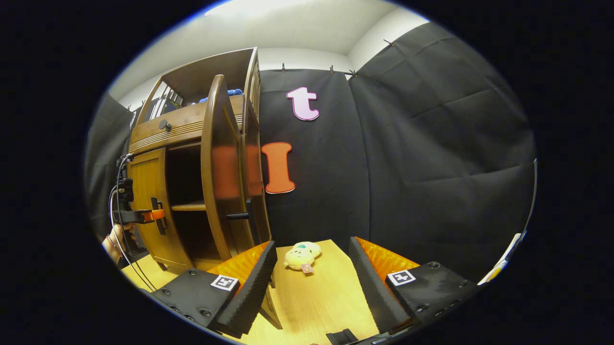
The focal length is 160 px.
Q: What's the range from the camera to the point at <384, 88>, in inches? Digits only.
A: 26.9
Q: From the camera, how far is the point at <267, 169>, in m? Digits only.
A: 0.748
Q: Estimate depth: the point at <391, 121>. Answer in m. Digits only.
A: 0.701
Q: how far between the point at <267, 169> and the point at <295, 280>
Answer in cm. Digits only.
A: 57.8
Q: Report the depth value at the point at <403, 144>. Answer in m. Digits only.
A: 0.654
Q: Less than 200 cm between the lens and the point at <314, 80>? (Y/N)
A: Y
